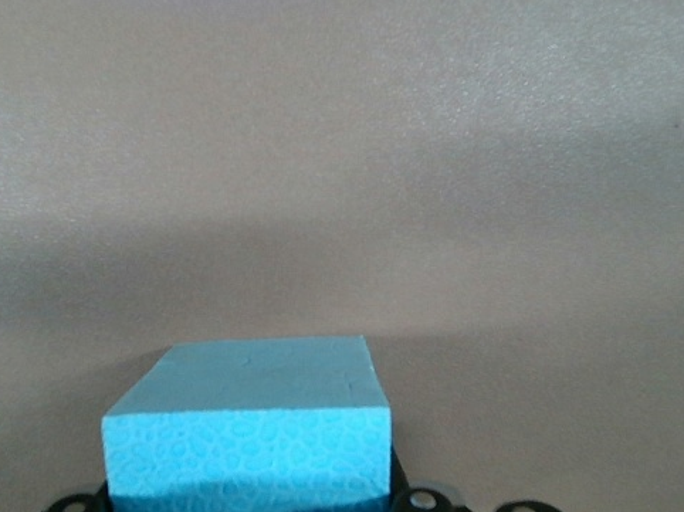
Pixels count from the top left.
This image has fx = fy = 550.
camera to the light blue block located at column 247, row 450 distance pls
Approx. 11.0cm

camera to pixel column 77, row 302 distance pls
Approx. 16.1cm

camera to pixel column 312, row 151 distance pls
Approx. 16.0cm

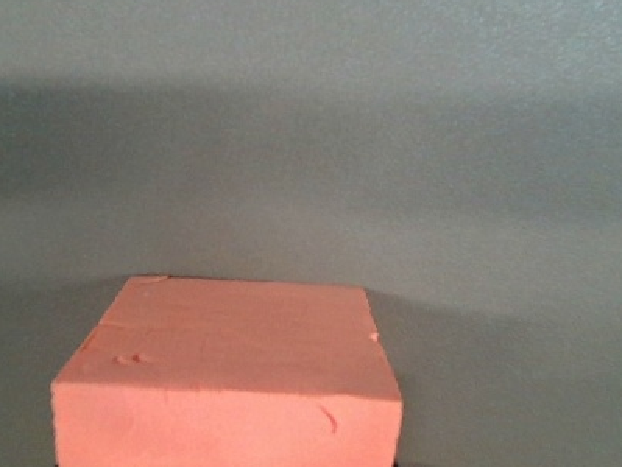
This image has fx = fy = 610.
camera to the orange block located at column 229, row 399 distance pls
Approx. 10.9cm

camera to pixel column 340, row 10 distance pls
Approx. 14.0cm

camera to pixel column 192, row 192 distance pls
Approx. 15.3cm

